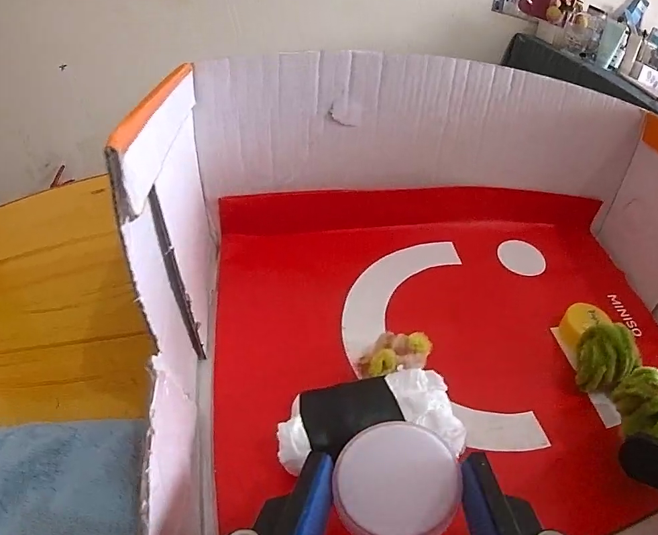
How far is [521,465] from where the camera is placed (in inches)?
5.35

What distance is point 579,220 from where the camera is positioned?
10.31 inches

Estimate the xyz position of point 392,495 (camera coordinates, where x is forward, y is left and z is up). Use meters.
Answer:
(0.102, -0.017, -0.064)

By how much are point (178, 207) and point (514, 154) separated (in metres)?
0.19

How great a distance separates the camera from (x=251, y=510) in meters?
0.13

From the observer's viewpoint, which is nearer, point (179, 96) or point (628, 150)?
point (179, 96)

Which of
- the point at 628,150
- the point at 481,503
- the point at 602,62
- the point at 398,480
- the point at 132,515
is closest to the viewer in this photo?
the point at 481,503

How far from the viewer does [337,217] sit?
244 mm

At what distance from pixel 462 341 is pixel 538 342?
43 millimetres

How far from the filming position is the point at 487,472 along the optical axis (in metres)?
0.09

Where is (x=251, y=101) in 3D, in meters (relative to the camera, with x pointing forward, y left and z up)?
(0.198, 0.042, 0.086)

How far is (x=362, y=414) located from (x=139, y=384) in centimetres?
11.2

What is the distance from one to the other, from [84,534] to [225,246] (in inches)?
6.59

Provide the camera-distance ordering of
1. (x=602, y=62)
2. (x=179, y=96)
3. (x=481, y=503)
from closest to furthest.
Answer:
(x=481, y=503), (x=179, y=96), (x=602, y=62)

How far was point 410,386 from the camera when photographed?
0.463 ft

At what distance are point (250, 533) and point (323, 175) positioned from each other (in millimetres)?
191

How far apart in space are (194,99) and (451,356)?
177 millimetres

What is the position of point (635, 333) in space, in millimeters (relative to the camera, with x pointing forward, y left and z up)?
(192, -180, -31)

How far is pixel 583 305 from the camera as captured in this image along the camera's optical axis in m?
0.19

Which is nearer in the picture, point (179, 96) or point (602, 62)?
point (179, 96)

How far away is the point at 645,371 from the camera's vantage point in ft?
0.41

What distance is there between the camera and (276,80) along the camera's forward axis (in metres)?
0.19

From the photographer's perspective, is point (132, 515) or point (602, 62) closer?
point (132, 515)
